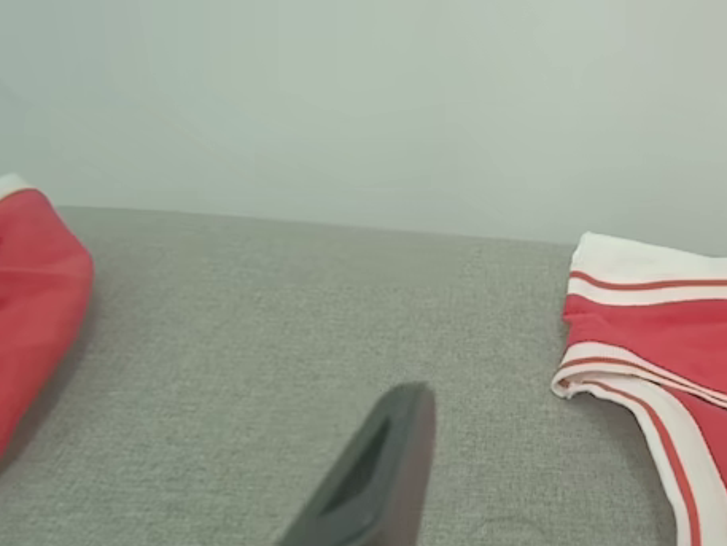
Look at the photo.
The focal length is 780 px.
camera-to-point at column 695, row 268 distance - 348 millimetres
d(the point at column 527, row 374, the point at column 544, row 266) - 110 millimetres
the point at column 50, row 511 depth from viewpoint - 254 millimetres
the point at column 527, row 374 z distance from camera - 301 millimetres
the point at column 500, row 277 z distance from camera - 383 millimetres
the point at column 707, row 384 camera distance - 273 millimetres
